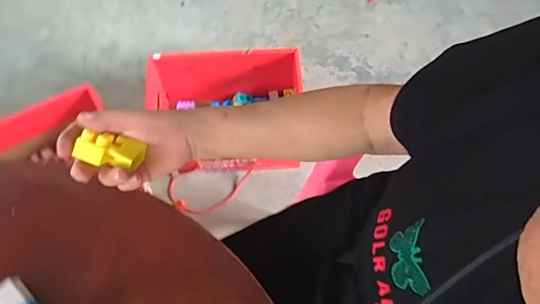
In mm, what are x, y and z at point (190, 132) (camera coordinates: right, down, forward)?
(-83, -21, 433)

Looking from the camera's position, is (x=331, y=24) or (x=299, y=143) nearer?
(x=299, y=143)

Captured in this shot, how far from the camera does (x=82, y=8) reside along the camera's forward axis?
128.4cm

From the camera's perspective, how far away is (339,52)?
1.258 m

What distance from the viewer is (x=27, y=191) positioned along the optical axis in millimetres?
489

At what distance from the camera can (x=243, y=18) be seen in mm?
1305

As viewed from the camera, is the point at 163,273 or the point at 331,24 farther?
the point at 331,24

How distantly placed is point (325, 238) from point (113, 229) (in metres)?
0.252

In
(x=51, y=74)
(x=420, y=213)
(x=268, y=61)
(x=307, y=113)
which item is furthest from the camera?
(x=51, y=74)

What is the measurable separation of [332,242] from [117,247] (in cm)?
25.2

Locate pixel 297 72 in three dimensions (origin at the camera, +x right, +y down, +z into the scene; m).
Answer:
(0.072, -0.205, 1.066)

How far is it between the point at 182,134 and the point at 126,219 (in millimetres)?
137

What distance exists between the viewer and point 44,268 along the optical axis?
45.9cm

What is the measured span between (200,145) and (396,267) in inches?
9.16

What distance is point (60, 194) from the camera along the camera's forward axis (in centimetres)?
49.0

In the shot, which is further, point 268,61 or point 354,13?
point 354,13

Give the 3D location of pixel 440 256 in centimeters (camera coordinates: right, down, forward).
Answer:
(11.4, 6.9, 27.5)

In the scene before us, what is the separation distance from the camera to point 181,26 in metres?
1.288

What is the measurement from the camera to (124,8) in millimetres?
1277

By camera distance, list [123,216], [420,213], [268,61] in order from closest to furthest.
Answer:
[420,213], [123,216], [268,61]

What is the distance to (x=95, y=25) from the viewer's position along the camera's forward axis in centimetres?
130.9

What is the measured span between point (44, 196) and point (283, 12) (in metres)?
1.014

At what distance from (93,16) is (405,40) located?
0.972 meters
